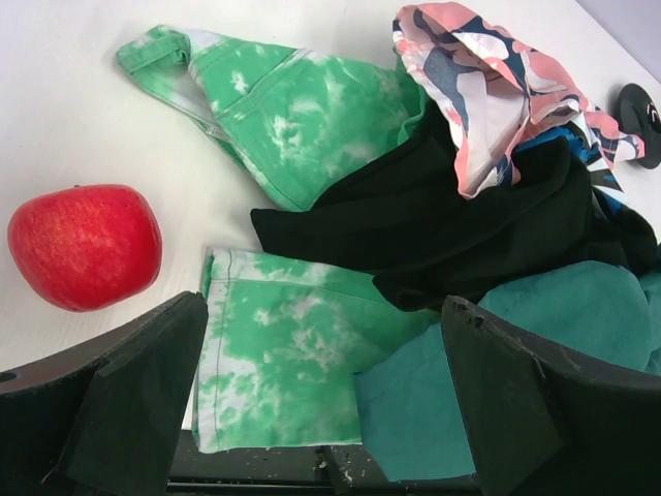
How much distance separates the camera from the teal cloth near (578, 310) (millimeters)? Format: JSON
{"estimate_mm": 276}
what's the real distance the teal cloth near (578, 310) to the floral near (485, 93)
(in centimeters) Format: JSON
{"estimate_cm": 17.2}
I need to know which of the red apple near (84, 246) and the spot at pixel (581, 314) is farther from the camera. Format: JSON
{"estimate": "spot at pixel (581, 314)"}
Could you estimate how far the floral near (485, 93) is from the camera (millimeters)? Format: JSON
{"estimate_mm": 306}
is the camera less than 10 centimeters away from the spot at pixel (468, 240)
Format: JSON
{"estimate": false}
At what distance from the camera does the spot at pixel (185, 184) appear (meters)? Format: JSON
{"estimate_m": 0.299}
